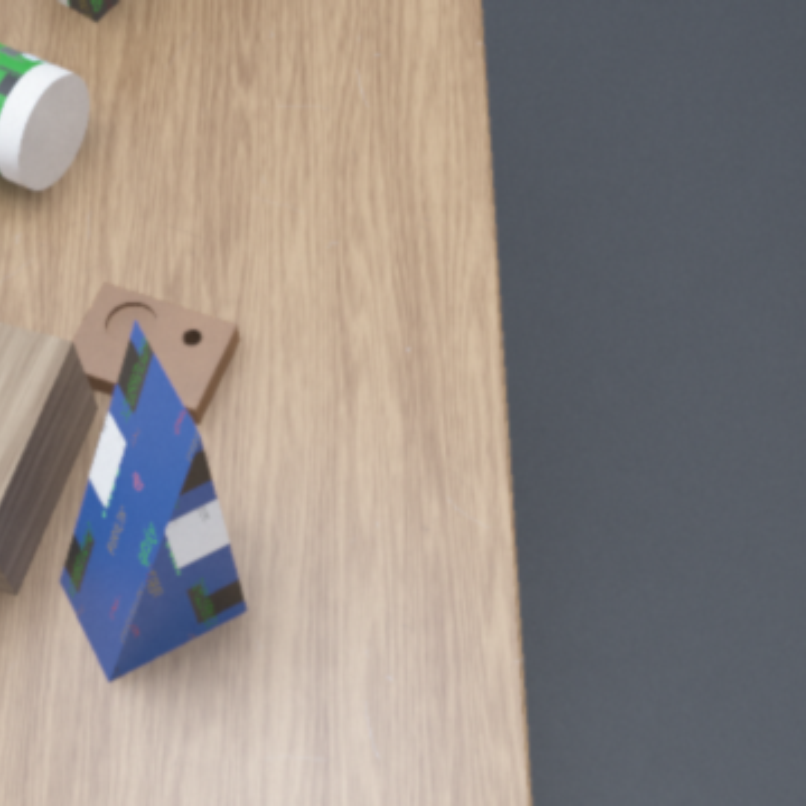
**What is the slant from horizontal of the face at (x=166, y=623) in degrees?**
90 degrees.

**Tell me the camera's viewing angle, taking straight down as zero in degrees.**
28 degrees.

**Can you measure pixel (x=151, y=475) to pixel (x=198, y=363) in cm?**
17cm.

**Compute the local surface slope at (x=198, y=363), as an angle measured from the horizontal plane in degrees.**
0 degrees.

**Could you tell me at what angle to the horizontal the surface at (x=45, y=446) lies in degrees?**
90 degrees.

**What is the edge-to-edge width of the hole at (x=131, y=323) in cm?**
3cm.

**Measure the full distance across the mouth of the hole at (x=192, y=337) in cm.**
1cm.

